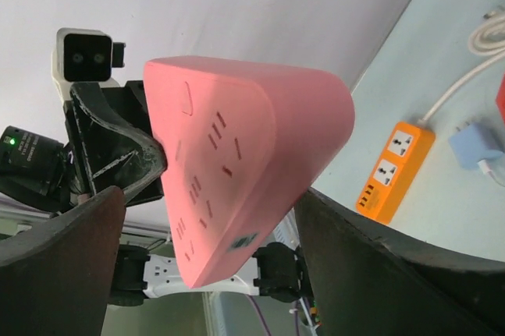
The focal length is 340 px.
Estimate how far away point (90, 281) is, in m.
0.103
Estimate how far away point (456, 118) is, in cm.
46.1
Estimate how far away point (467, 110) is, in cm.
45.0
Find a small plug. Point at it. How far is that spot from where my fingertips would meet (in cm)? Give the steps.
Where the fingertips would meet: at (209, 189), depth ≈ 14.9 cm
Small plug: at (475, 146), depth ≈ 40.4 cm
Forward = object depth - fingertip depth = 40.4 - 14.9 = 25.5 cm
Right of the fingertips ≈ 32.3 cm
Down from the fingertips ≈ -2.1 cm
Distance = √(forward² + right² + down²) = √(25.5² + 32.3² + (-2.1)²) = 41.2 cm
